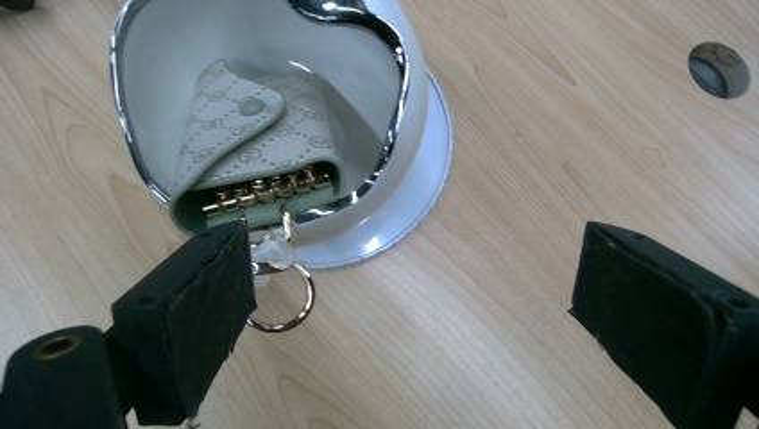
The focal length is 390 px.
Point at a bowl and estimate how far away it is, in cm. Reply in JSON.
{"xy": [267, 36], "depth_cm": 21.6}
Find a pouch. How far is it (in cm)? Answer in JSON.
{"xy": [260, 134], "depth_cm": 15.6}
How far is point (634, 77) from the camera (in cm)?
28.5
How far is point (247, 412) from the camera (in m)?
0.206
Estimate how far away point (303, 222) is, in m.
0.142
